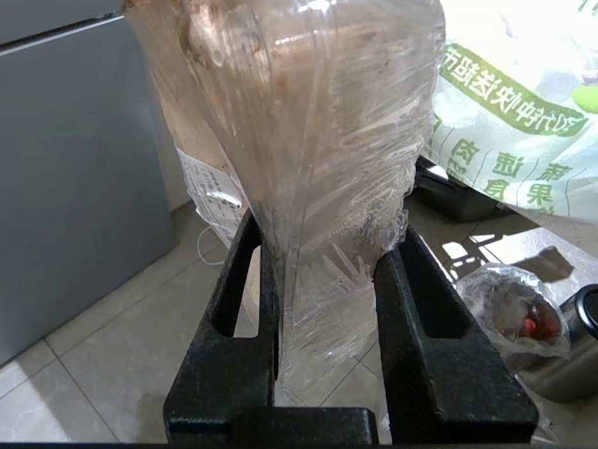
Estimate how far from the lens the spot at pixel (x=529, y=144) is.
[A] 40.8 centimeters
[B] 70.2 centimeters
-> [A] 40.8 centimeters
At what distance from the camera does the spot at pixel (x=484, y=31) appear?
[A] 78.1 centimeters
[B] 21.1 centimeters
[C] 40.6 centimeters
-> [C] 40.6 centimeters
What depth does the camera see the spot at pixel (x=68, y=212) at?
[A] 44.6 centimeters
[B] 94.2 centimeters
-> [B] 94.2 centimeters
